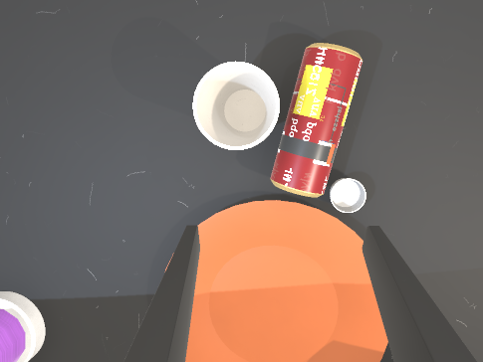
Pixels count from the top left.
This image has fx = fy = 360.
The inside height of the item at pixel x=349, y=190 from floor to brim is 0.6in.
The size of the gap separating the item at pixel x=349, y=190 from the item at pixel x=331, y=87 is 0.3in.
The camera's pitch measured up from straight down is 10°.
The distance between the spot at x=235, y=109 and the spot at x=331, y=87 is 4.0in.
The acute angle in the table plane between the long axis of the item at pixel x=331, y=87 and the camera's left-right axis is 76°.
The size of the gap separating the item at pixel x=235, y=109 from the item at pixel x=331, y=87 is 0.6in.
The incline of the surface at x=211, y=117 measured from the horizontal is 83°.
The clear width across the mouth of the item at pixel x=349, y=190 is 1.3in.
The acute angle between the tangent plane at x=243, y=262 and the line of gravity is 90°.
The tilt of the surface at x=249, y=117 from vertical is 90°.
